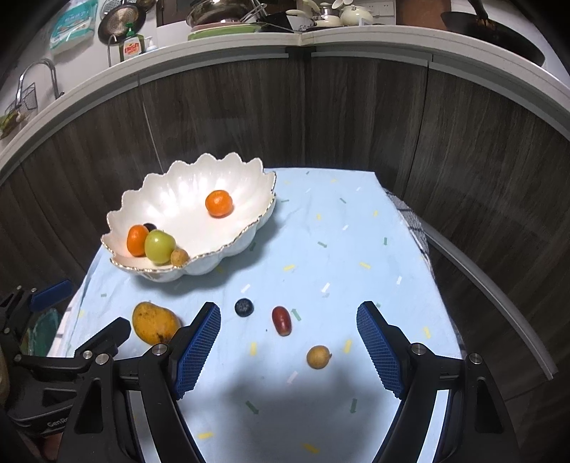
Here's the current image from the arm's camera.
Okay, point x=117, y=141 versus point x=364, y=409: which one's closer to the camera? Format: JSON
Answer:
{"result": "point x=364, y=409"}
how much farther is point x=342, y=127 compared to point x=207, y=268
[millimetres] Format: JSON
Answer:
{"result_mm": 255}
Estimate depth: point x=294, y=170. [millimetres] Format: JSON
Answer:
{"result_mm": 457}
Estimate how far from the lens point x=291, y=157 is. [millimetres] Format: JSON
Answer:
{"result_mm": 673}
